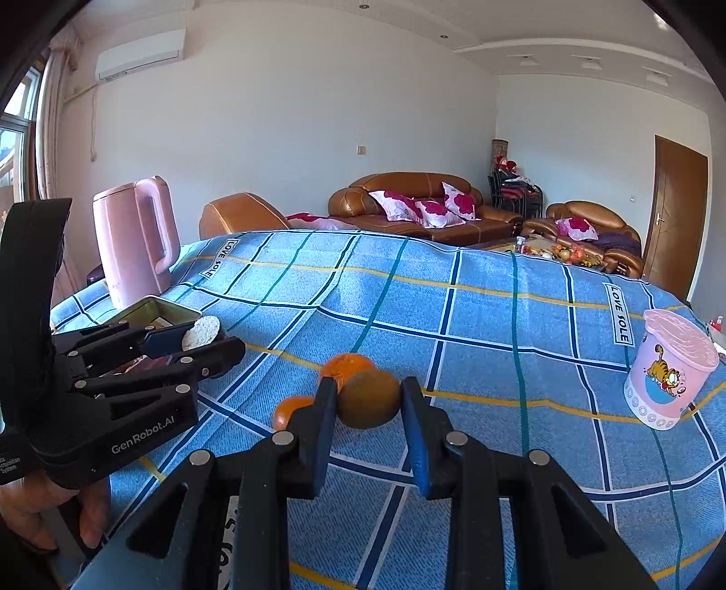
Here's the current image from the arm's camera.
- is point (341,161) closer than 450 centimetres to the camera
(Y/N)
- Y
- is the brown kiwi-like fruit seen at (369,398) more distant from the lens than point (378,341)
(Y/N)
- N
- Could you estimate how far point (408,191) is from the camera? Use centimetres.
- The distance from the camera to point (408,191) is 258.9 centimetres.
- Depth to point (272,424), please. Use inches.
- The depth of point (272,424) is 7.4 inches.
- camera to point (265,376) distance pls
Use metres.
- From the viewpoint of this photo, point (265,376) is 0.231 metres away.
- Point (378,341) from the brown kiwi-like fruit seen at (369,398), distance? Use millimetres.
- From point (378,341) to the brown kiwi-like fruit seen at (369,398) it is 166 millimetres.
